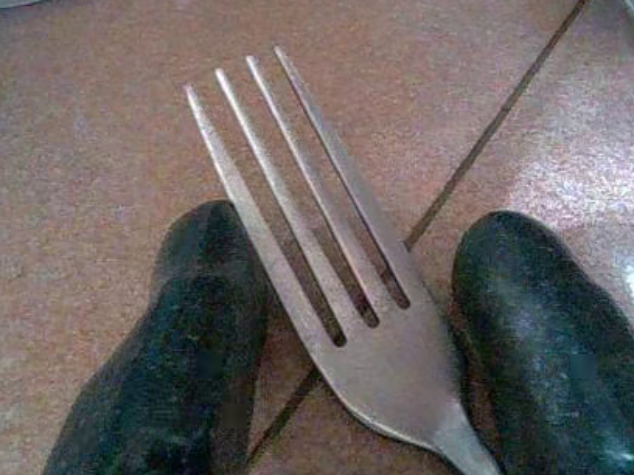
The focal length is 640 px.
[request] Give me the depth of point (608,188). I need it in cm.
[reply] around 11.5 centimetres
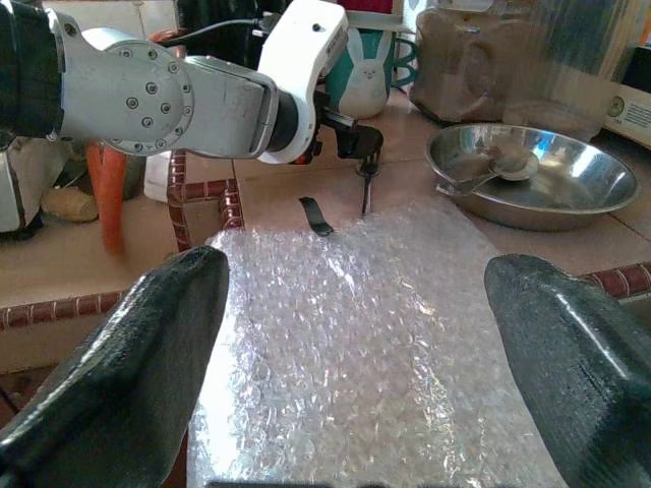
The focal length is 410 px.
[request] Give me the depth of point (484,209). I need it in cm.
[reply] around 30.6 centimetres
